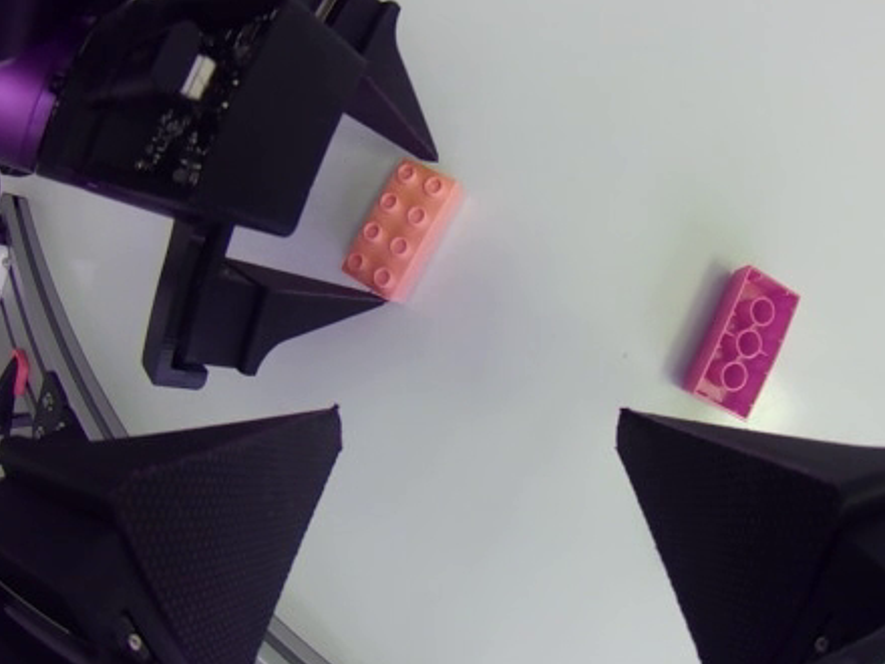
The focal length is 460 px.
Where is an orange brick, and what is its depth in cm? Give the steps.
Pixel: (415, 206)
Edges: (371, 212), (433, 246)
Apparent span = √((433 − 371)² + (246 − 212)²) = 71 px
Real span ≈ 3.4 cm
Depth = focal length × real span ÷ apparent span = 460 × 3.4 ÷ 71 = 22.0 cm
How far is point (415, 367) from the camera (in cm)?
22.3
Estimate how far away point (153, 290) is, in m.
0.257
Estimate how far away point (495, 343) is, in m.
0.217
